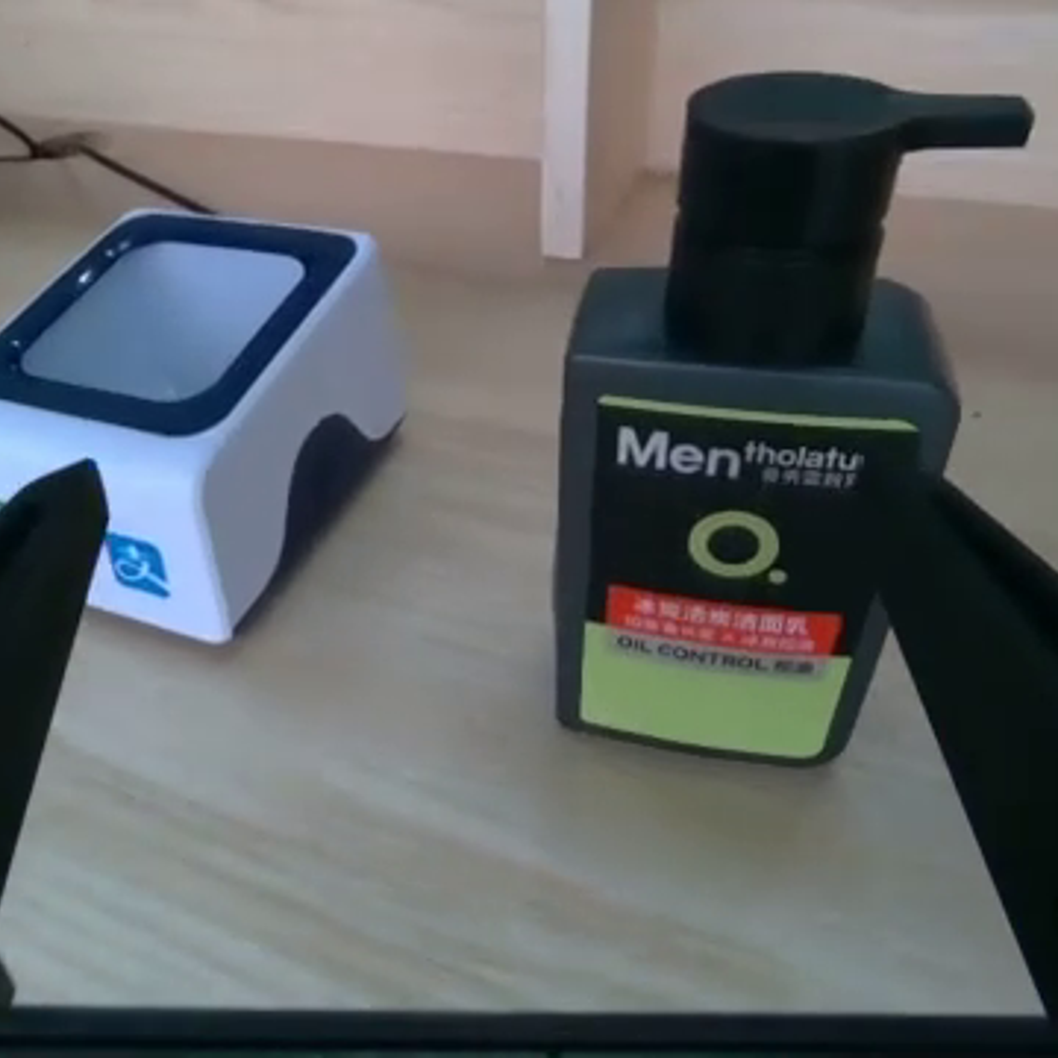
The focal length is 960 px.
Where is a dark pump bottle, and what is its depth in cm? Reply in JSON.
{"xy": [759, 377], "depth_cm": 15.2}
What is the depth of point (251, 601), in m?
0.248
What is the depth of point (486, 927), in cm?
19.3
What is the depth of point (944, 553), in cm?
10.1
